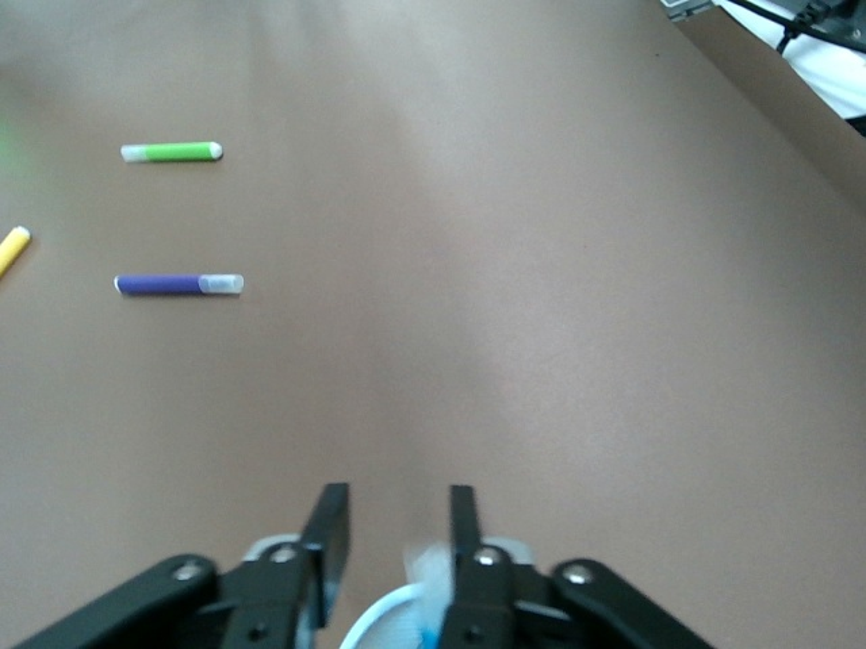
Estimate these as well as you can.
### How much reach is still needed along the approach axis to get level with the blue marker at (x=430, y=595)? Tell me briefly.
Roughly 2.8 centimetres.

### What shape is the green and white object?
A thin cylinder

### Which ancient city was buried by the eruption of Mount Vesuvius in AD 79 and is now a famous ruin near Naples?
Pompeii

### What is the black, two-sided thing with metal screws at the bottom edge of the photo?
It is a gripper with two black fingers.

### Tell me the up/down offset of the blue marker at (x=430, y=595) relative to the end effector's line of sight in the wrist image. Answer in a sentence.
Go 4.6 centimetres down.

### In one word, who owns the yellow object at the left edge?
Unknown

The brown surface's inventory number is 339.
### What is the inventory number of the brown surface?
The brown surface's inventory number is 339.

